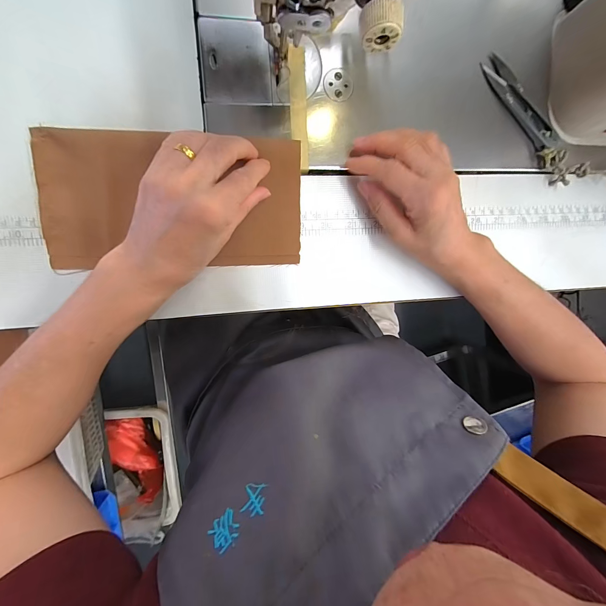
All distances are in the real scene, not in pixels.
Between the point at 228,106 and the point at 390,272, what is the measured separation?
0.675 feet

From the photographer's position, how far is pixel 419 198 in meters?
0.217

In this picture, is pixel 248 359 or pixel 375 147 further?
pixel 248 359

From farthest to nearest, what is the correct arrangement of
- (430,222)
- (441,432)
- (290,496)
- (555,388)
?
(555,388) → (430,222) → (441,432) → (290,496)

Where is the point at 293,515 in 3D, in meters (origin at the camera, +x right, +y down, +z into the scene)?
(-0.006, 0.124, 0.169)

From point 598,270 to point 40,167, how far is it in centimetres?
55.6

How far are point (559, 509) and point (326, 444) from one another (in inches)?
5.60

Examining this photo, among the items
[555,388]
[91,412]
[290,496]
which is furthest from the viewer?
[91,412]

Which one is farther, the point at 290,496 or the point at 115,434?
the point at 115,434

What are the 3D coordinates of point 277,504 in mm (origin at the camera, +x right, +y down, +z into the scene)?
(-15, 120, 172)

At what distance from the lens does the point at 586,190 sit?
30.4 cm

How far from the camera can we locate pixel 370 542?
0.529 feet

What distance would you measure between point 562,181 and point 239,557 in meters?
0.412

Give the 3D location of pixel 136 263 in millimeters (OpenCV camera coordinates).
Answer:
(-113, -27, 197)

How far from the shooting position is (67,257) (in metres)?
0.239

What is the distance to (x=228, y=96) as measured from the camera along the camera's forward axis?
243 millimetres

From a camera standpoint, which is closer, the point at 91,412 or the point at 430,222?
the point at 430,222

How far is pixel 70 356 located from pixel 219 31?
0.907ft

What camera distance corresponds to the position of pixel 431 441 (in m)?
0.200

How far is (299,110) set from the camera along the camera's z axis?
0.251 meters

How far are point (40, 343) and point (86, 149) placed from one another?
0.490 feet

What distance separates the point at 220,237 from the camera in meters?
0.204

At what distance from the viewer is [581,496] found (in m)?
0.180
